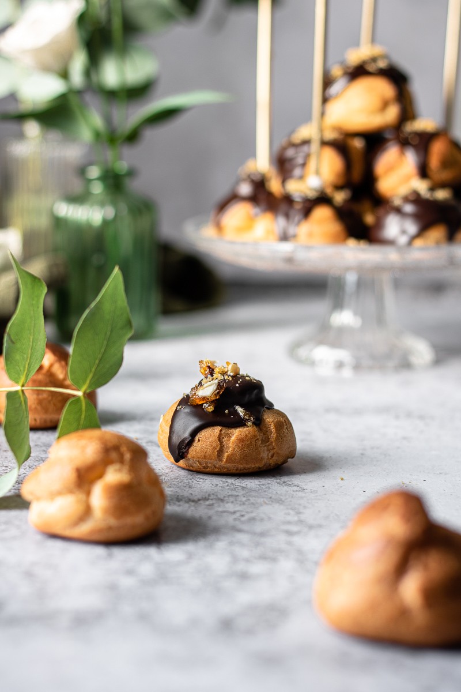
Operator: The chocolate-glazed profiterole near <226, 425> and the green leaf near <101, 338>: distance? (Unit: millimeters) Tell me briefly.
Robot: approx 63 mm
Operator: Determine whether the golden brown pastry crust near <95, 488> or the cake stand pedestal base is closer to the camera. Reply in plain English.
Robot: The golden brown pastry crust, by the look of it.
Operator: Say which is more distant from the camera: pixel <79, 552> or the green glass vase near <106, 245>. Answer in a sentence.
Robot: The green glass vase near <106, 245> is deeper.
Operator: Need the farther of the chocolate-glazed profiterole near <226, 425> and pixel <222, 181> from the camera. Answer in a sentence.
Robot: My answer is pixel <222, 181>.
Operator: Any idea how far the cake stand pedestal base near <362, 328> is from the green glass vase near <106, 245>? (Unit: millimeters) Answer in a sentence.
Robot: My estimate is 160 mm.
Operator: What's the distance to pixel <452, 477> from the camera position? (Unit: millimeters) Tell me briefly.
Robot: About 565 mm.
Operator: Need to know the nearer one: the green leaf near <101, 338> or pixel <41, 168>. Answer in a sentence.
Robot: The green leaf near <101, 338> sits closer.
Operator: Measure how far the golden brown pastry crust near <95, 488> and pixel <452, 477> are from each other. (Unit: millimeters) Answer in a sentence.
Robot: It's about 164 mm.
